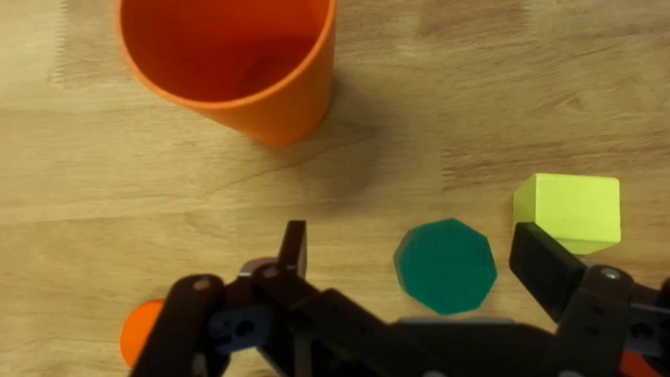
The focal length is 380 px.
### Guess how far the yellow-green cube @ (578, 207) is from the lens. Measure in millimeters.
162 mm

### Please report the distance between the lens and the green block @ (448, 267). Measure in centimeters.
14.9 cm

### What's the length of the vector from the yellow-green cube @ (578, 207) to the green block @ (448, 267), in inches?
2.5 in

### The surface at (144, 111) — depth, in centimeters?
22.0 cm

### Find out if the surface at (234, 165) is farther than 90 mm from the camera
yes

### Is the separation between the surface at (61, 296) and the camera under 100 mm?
no

